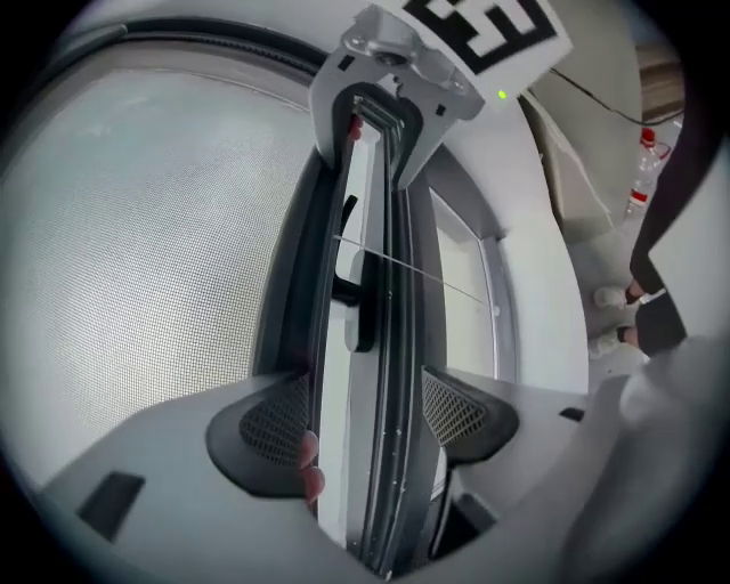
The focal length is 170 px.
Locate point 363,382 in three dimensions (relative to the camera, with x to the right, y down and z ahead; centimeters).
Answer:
(-0.3, 10.2, 17.5)

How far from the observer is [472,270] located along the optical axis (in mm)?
616

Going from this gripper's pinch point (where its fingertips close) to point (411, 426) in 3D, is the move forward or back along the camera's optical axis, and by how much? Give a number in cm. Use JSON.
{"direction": "forward", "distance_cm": 2.7}

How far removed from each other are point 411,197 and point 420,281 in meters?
0.14

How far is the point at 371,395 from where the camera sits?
0.531 ft

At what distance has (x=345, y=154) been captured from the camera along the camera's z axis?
121 millimetres

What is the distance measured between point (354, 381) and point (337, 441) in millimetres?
82

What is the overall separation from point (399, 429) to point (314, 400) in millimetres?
117

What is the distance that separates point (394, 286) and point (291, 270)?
0.12 m

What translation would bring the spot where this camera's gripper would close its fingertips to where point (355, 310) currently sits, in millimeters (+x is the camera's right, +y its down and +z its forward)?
(-20, -31, 73)

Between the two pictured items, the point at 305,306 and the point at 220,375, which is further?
the point at 220,375

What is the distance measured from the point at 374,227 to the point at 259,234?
0.492 feet

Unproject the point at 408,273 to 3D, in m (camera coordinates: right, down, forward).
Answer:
(0.049, -0.019, 0.194)

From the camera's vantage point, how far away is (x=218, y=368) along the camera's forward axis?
4.85 inches

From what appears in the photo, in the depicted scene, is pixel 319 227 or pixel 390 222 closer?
pixel 319 227

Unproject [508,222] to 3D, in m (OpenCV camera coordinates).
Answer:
(0.642, -0.304, 0.621)

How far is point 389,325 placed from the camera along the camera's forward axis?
0.17 metres

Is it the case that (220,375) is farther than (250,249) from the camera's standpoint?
No

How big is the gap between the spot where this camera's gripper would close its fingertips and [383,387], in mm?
64

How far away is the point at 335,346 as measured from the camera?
0.20 meters

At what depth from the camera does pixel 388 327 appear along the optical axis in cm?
17.5

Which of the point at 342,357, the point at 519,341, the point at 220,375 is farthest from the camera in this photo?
the point at 519,341

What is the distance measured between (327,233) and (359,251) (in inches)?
4.09

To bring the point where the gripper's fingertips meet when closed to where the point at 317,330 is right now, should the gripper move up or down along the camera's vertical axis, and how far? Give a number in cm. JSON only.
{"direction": "up", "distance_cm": 3.1}

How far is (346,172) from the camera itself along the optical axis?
12.5cm

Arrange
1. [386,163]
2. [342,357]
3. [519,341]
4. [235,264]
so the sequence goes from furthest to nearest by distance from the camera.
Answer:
1. [519,341]
2. [386,163]
3. [342,357]
4. [235,264]

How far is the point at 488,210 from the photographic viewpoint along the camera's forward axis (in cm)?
57.4
